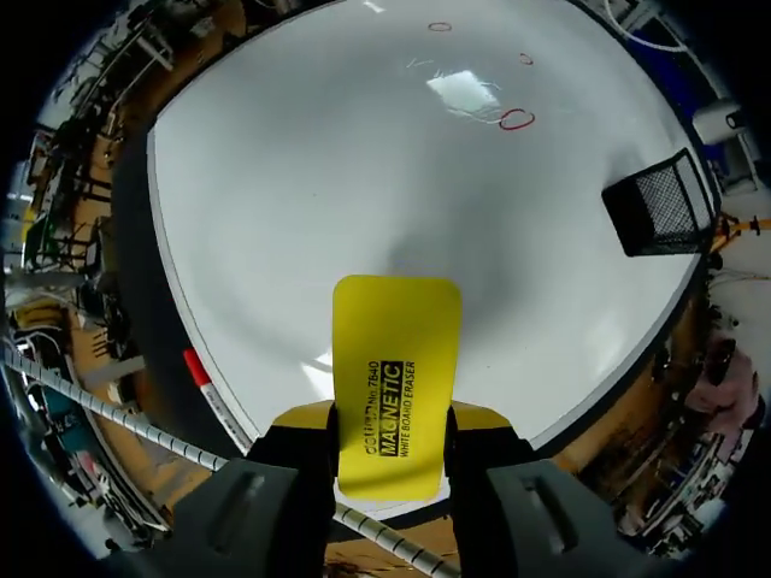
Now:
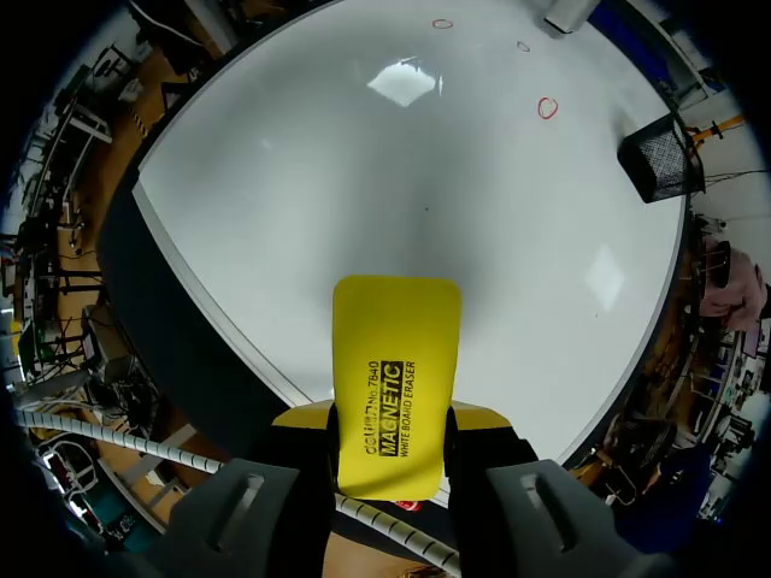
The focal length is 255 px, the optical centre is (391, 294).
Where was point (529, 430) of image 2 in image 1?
hidden
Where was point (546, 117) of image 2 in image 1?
[509, 128]
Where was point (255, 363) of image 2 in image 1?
[176, 292]
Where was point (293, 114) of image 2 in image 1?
[261, 100]
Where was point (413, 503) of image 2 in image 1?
hidden
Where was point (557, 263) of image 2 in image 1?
hidden
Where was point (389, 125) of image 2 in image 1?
[323, 118]
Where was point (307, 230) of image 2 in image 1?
[232, 198]
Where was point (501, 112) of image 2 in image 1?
[448, 115]
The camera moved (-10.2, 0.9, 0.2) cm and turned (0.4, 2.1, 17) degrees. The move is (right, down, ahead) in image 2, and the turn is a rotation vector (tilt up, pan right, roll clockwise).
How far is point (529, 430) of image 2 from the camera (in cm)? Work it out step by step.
Match in image 1: hidden, so can't triangulate
Depth ≈ 17.9 cm
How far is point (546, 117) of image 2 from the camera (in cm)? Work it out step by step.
Match in image 1: (509, 128)
Lens distortion: too large to triangulate
Depth ≈ 16.8 cm
